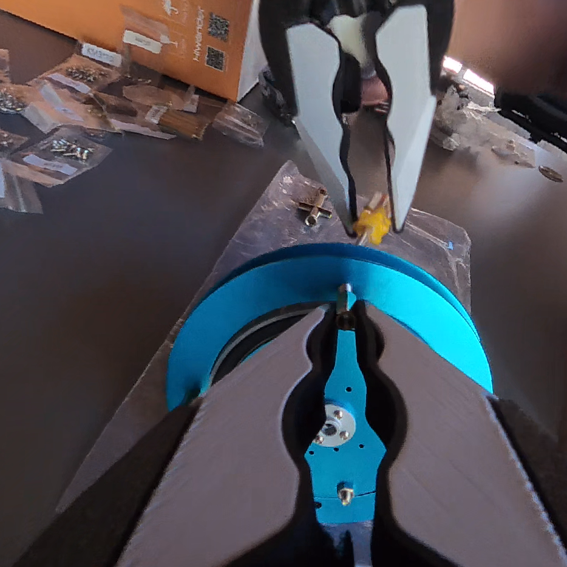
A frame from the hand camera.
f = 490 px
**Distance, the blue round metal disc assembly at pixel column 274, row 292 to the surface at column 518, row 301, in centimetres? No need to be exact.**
~29 cm.

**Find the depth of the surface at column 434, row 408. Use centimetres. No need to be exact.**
~9 cm.

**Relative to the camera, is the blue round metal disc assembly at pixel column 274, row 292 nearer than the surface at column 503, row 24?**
Yes.

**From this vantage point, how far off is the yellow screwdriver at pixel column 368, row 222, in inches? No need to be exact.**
~10 in.

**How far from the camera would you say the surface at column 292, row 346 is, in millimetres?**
~111 mm.

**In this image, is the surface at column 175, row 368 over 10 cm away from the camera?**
Yes.

